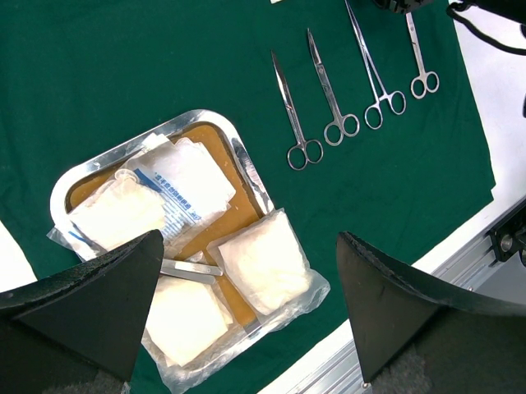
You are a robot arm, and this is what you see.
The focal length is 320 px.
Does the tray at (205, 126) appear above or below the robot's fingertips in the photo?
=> Above.
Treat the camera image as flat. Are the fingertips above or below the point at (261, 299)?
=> Above.
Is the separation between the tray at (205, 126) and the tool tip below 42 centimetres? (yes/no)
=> Yes.
